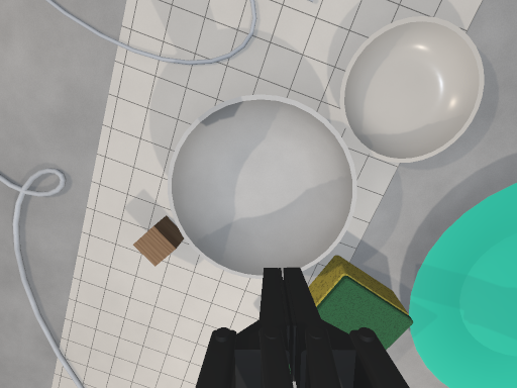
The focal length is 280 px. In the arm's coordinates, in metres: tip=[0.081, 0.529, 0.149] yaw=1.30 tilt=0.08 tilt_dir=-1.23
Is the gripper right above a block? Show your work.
Block: pixel (160, 240)
Spot straight below the gripper: (280, 218)
Gap right in the image ≈ -0.095 m
Gap up in the image ≈ -0.013 m
Image right, in the arm's axes = (cos(yaw), sin(yaw)) = (cos(1.30), sin(1.30)) = (0.267, 0.964)
Image up, in the arm's axes = (-sin(yaw), cos(yaw)) = (-0.964, 0.267)
Move = gap right · image right + gap up · image up = -0.095 · (0.267, 0.964) + (-0.013) · (-0.964, 0.267) = (-0.013, -0.095) m
Target = tip + move = (0.081, 0.529) + (-0.013, -0.095) = (0.068, 0.434) m
Length of the move = √((-0.013)² + (-0.095)²) = 0.096 m
Lined up (within 0.02 m)? 0.096 ≥ 0.02, so no
